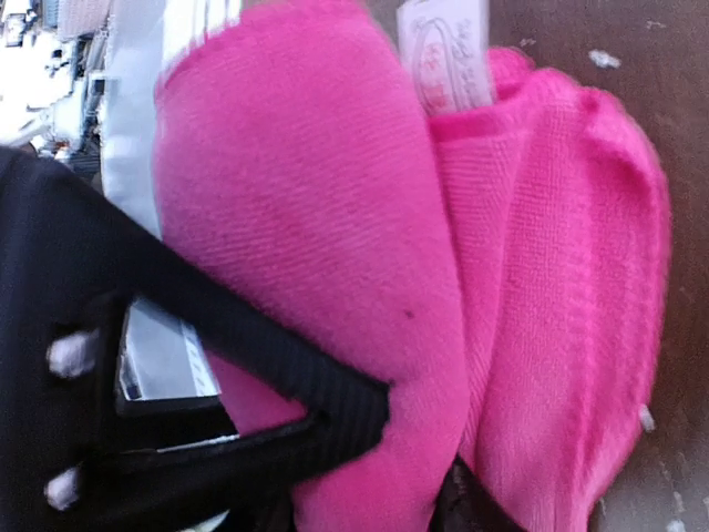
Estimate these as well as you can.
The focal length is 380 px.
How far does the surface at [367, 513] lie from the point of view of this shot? 6.8 cm
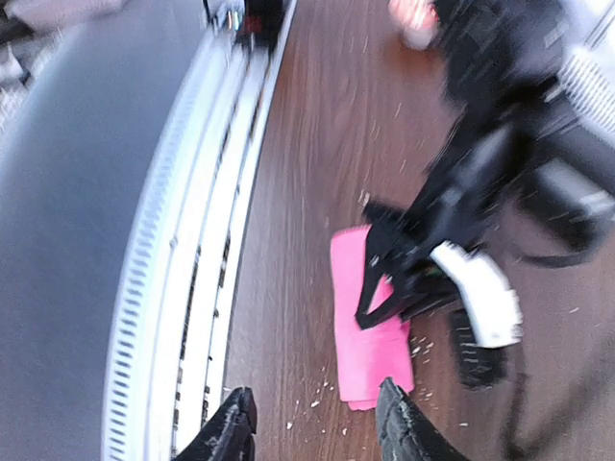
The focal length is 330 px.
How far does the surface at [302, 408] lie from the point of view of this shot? 27.7 cm
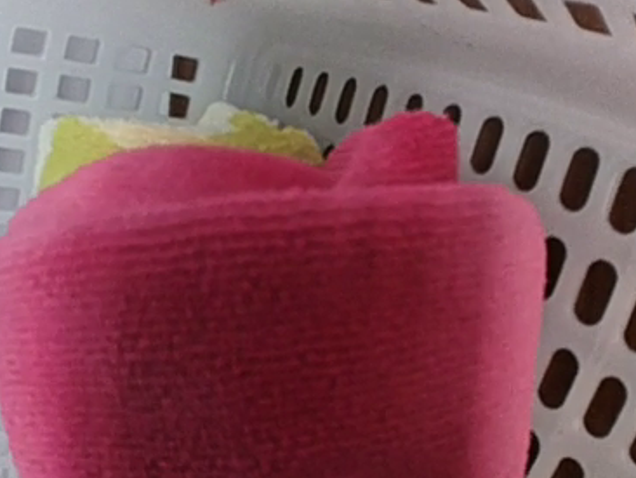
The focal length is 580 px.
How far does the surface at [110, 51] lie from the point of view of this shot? 14.1 cm
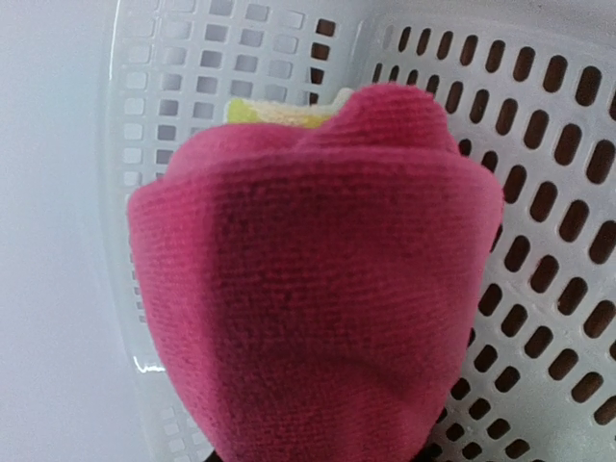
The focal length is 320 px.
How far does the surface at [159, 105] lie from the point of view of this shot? 11.0 cm
